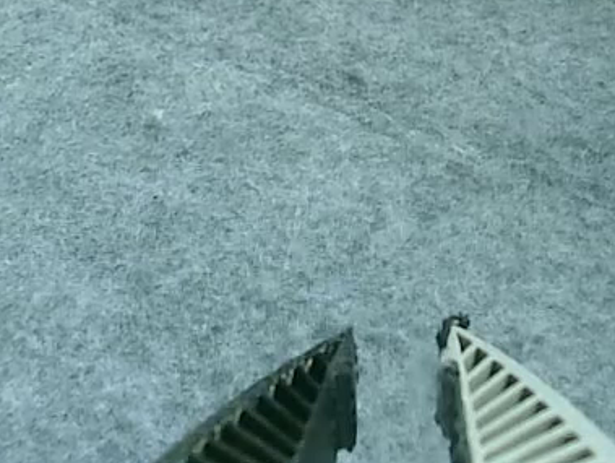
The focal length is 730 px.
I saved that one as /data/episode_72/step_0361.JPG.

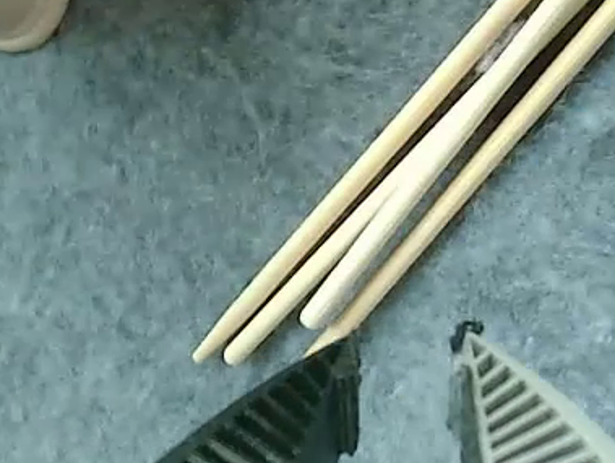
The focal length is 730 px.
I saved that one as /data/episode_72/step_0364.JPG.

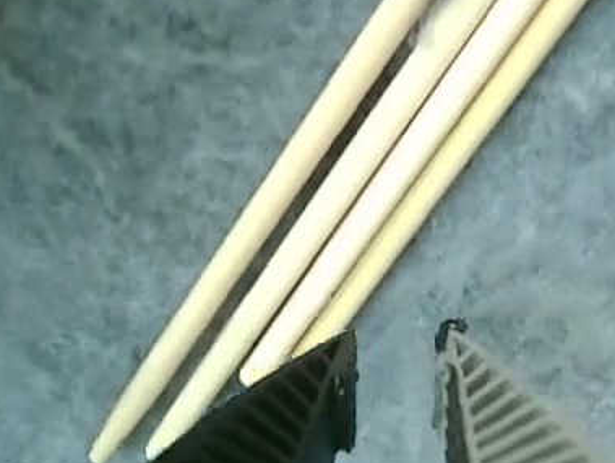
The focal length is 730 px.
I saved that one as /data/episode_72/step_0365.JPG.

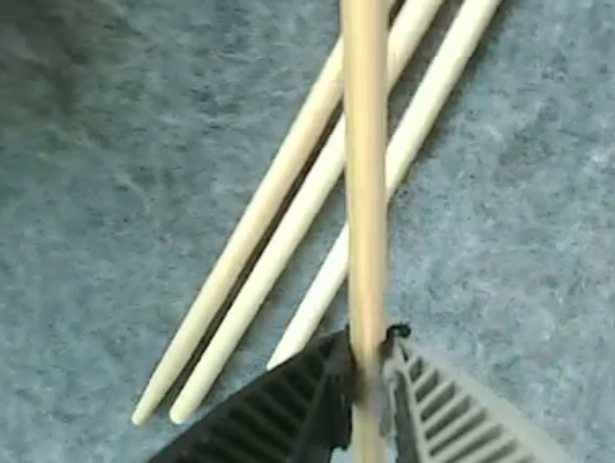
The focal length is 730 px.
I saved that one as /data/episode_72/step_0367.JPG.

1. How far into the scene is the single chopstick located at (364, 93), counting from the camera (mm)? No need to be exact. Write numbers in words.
one hundred four millimetres
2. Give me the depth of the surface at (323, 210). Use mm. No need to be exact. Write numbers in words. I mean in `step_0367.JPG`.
one hundred sixty-four millimetres
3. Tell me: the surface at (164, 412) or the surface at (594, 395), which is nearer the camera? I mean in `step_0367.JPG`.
the surface at (594, 395)
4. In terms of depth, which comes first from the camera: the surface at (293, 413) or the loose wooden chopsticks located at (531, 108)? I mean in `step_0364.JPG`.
the surface at (293, 413)
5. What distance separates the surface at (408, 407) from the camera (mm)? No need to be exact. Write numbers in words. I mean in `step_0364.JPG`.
one hundred eighty millimetres
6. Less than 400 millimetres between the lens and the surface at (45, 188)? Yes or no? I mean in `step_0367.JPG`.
yes
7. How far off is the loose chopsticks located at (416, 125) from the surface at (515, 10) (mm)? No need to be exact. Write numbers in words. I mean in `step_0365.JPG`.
twenty-three millimetres
